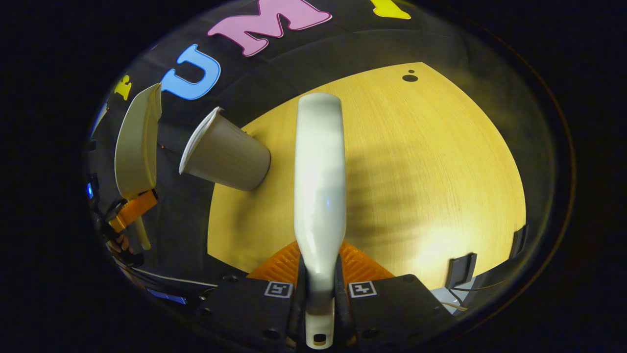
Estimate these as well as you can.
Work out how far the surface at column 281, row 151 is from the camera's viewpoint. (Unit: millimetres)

504 mm

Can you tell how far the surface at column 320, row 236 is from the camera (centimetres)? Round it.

9 cm

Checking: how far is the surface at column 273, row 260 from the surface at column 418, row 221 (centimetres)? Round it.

27 cm

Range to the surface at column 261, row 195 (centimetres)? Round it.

48 cm

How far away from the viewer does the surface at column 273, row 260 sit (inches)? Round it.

4 in

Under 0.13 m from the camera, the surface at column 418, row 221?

no

